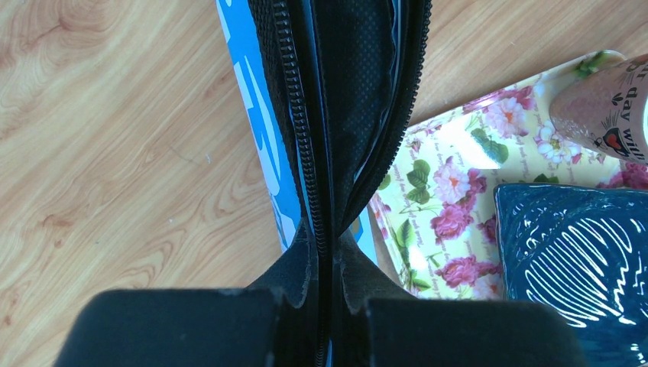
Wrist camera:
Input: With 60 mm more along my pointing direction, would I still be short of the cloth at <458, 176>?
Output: yes
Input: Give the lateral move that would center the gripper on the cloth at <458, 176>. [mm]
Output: right 106 mm
